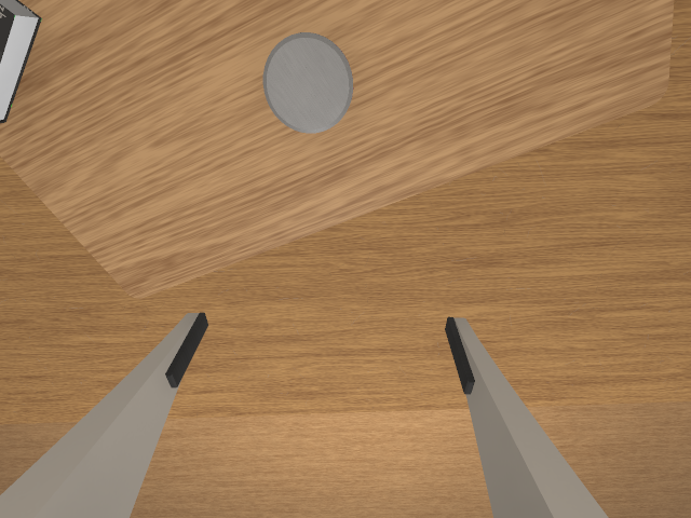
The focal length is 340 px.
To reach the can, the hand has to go left.
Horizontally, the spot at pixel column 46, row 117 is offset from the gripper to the left.
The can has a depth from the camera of 31.7 centimeters.
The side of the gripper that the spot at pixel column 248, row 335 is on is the left.
